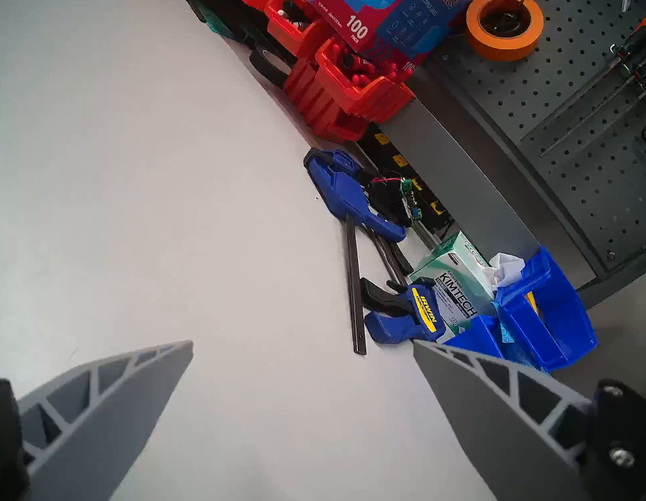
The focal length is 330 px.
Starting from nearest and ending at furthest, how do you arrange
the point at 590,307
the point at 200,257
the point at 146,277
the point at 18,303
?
the point at 18,303 < the point at 146,277 < the point at 200,257 < the point at 590,307

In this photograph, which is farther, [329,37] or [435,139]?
[435,139]

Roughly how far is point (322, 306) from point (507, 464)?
0.237 metres

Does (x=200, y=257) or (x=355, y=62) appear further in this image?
(x=355, y=62)

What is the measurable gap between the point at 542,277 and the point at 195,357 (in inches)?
15.05

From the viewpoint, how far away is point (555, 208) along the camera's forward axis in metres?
0.489

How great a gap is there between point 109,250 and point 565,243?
2.030ft

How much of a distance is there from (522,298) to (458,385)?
1.079ft

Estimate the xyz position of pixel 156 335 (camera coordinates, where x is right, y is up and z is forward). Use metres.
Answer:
(-0.097, -0.050, 0.178)

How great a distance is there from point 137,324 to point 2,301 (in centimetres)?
7.1

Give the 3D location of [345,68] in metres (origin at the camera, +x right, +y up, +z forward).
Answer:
(0.033, 0.259, 0.448)

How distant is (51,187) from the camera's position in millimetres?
183

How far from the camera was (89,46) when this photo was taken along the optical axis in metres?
0.293

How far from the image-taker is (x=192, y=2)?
0.595 metres

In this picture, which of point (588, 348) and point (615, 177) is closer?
point (588, 348)

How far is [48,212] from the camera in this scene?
17.3cm

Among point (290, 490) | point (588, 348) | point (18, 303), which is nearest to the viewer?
point (18, 303)

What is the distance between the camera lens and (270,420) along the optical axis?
0.195 meters

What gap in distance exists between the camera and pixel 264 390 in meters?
0.206

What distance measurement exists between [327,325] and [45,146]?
10.33 inches

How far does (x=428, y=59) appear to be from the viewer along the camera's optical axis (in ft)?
1.791

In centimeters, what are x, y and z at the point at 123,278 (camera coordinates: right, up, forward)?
(-12.2, -1.7, 18.5)

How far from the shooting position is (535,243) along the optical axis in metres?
0.483
